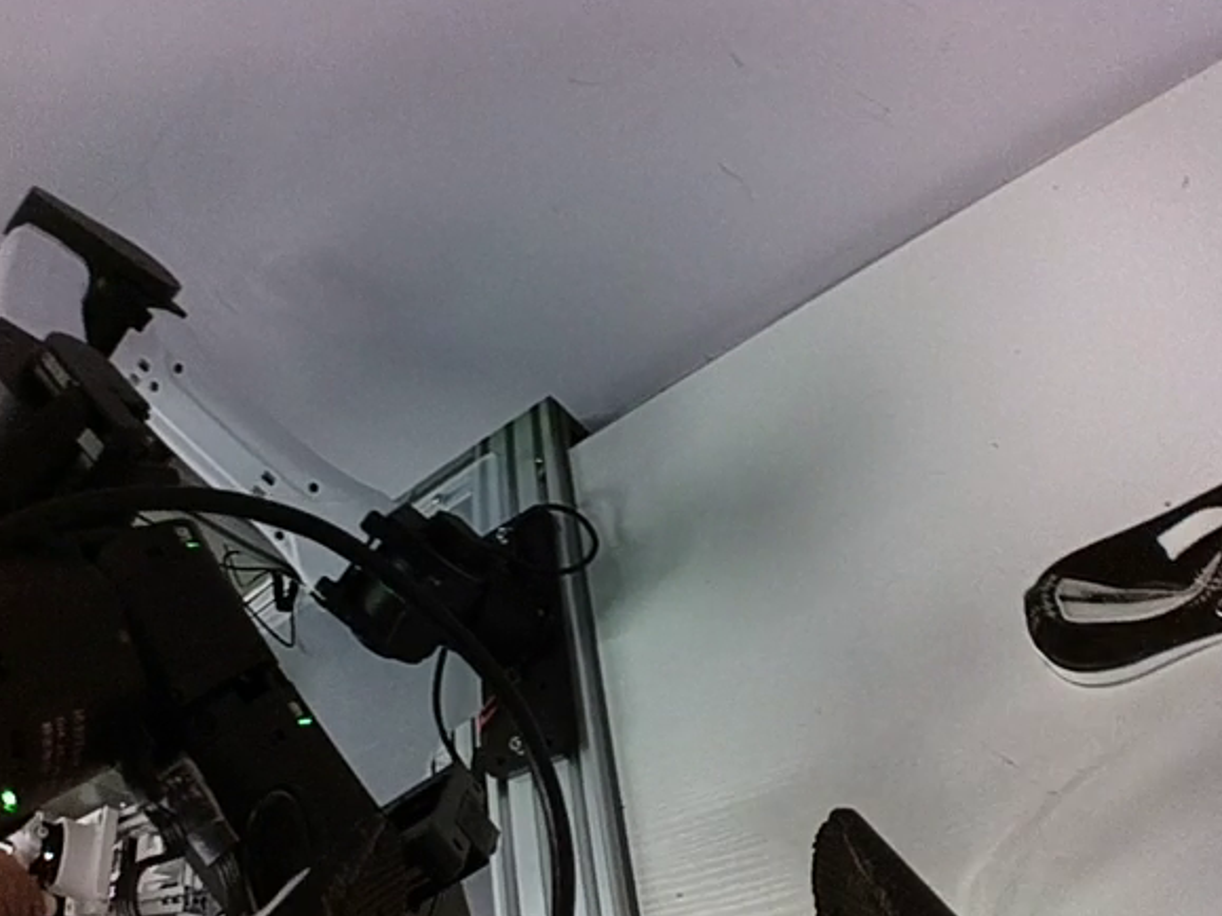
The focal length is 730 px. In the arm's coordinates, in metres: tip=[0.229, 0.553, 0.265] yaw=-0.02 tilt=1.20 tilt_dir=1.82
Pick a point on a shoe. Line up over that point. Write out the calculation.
Shoe: pixel (1204, 573)
Going straight down, the gripper lands at: (946, 888)
Error right in the picture ≈ 0.140 m
Error up in the picture ≈ 0.086 m
Picture right, in the arm's axes = (cos(yaw), sin(yaw)) = (cos(-0.02), sin(-0.02)) = (1.000, -0.020)
Picture up, in the arm's axes = (-sin(yaw), cos(yaw)) = (0.020, 1.000)
Move = error right · picture right + error up · picture up = 0.140 · (1.000, -0.020) + 0.086 · (0.020, 1.000) = (0.142, 0.083) m
Goal = tip + move = (0.229, 0.553) + (0.142, 0.083) = (0.371, 0.636) m
Distance to move = √(0.142² + 0.083²) = 0.164 m
Lined up before the move (within 0.02 m)? 0.164 ≥ 0.02, so no
